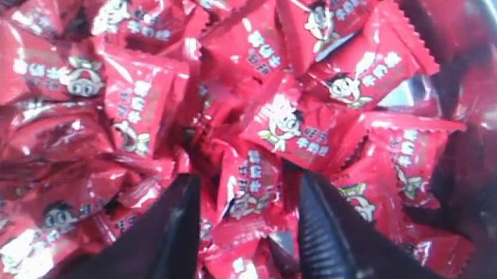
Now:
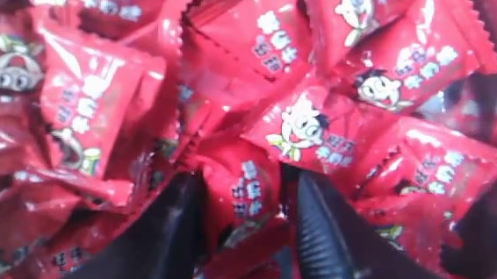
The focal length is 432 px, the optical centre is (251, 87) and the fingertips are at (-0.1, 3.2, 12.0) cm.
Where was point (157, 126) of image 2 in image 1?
[188, 115]
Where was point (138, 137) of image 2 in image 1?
[175, 123]
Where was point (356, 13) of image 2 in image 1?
[319, 29]
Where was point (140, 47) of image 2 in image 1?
[171, 57]
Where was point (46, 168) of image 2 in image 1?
[112, 150]
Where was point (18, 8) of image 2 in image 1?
[84, 37]
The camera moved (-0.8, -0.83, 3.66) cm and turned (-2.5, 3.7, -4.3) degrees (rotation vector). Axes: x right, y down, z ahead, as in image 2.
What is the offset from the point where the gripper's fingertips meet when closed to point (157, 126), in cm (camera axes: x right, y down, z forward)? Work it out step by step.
In image 1: (188, 115)
Lens distortion: small
Corrected for the turn = (188, 115) rotated by (2.5, -3.7, 4.3) degrees = (158, 90)
Parallax in y = 90 − 126 = -36 px
Pixels from centre = 90 − 87 = 3 px
Depth = (focal length × move down − pixels from centre × move ahead) ÷ parallax = (432 × (-0.83) − 3 × 3.66) ÷ (-36) = (-358.56 − 10.98) ÷ (-36) = -369.54 ÷ (-36) = 10.3 cm
Right of the camera = (x − centre x) × depth ÷ focal length = (157 − 251) × 10.3 ÷ 432 = -2.2 cm
Down from the camera = (y − centre y) × depth ÷ focal length = (126 − 87) × 10.3 ÷ 432 = 0.9 cm
From the fingertips = (right, down, depth) − fingertips = (-2.2, 0.9, 10.3) − (-0.1, 3.2, 12.0) = (-2.1, -2.3, -1.7) cm
Between the fingers? no
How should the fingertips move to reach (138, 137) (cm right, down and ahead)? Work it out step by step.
In image 1: (175, 123)
Lens distortion: small
Corrected for the turn = (175, 123) rotated by (2.5, -3.7, 4.3) degrees = (144, 98)
Parallax in y = 98 − 137 = -39 px
Pixels from centre = 98 − 87 = 11 px
Depth = (focal length × move down − pixels from centre × move ahead) ÷ parallax = (432 × (-0.83) − 11 × 3.66) ÷ (-39) = (-358.56 − 40.26) ÷ (-39) = -398.82 ÷ (-39) = 10.2 cm
Right of the camera = (x − centre x) × depth ÷ focal length = (138 − 251) × 10.2 ÷ 432 = -2.7 cm
Down from the camera = (y − centre y) × depth ÷ focal length = (137 − 87) × 10.2 ÷ 432 = 1.2 cm
From the fingertips = (right, down, depth) − fingertips = (-2.7, 1.2, 10.2) − (-0.1, 3.2, 12.0) = (-2.6, -2.0, -1.8) cm
Between the fingers? no
